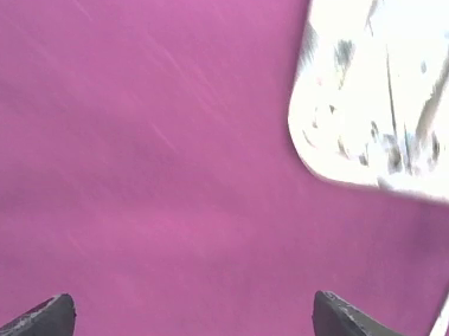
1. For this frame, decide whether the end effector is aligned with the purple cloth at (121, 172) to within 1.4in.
No.
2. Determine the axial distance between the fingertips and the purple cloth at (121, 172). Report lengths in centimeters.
13cm from the fingertips.
